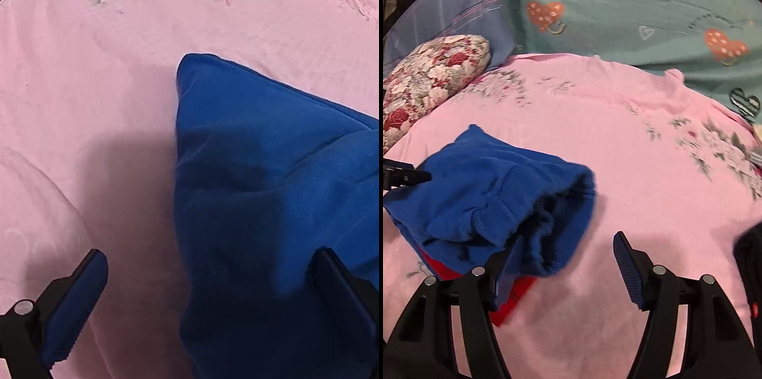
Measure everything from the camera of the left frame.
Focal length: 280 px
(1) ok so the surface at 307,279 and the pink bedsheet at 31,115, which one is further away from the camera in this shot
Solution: pink bedsheet at 31,115
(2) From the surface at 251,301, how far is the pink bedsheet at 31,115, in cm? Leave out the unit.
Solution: 17.2
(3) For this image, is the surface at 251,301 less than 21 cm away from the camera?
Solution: yes
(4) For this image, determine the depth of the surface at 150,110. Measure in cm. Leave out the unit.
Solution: 17.4
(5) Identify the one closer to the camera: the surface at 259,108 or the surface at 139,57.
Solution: surface at 259,108
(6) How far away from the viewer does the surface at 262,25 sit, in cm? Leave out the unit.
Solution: 22.2
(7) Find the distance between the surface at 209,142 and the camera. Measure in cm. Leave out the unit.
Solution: 12.9
